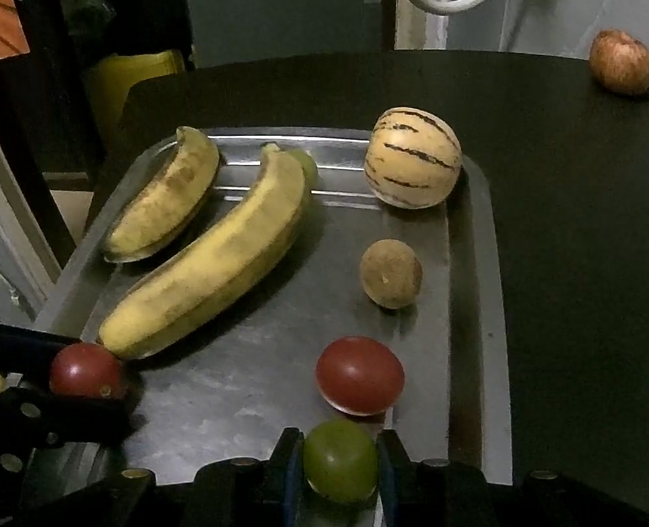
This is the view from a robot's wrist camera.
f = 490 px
Say how far the red fruit at x=359, y=374 is from the green fruit at x=341, y=460. Reply in plain English. Just about 0.044 m.
Say how far the small brown fruit at x=391, y=274 is from the steel tray at x=229, y=398. Reply in plain English. Just about 0.084 m.
Say how far the surface at x=336, y=266 is from the striped melon at x=412, y=158. Reply in plain English. Just about 0.064 m.
Say how far the apple at x=622, y=62 is from the table at x=632, y=299. Reply in plain English. Just about 0.262 m.
